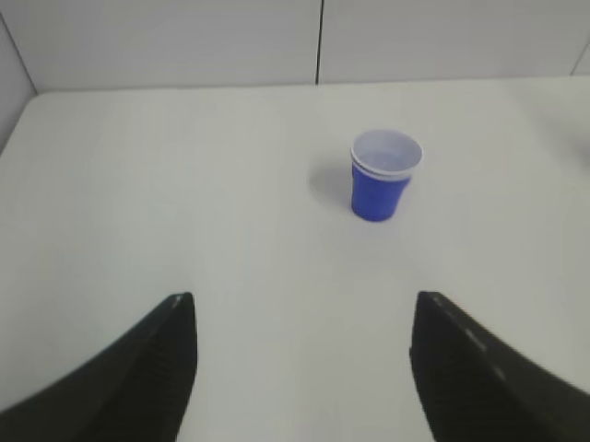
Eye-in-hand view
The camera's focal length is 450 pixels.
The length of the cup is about 0.094 metres.
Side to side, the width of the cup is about 0.057 metres.
